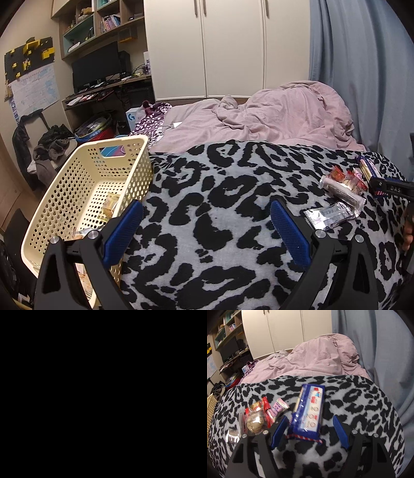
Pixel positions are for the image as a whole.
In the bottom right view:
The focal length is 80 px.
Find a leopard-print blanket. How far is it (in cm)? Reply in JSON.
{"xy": [355, 403], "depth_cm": 14.9}
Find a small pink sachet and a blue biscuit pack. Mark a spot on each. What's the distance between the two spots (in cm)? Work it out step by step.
Small pink sachet: pixel (279, 408), depth ~ 14.0 cm
Blue biscuit pack: pixel (309, 409), depth ~ 11.8 cm
Difference in the image plane ~ 5.7 cm
Depth difference = 14.0 - 11.8 = 2.2 cm
Distance = sqrt(difference in the image plane**2 + depth difference**2) = sqrt(5.7**2 + 2.2**2) = 6.1 cm
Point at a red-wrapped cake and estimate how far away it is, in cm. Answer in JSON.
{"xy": [255, 418], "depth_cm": 11.5}
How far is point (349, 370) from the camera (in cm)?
58.0
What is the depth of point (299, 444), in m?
0.11
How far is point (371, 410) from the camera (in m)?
0.13
